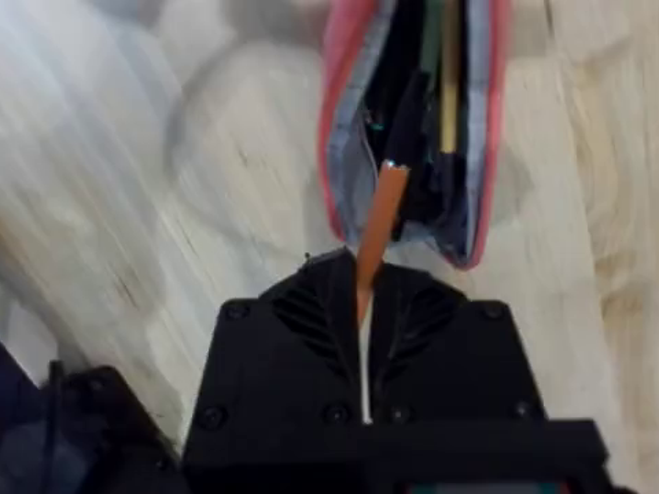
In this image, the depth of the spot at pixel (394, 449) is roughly 110 millimeters.
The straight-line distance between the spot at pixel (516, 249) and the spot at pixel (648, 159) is 106 millimeters.
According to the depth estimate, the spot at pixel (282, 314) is 167 millimeters from the camera.
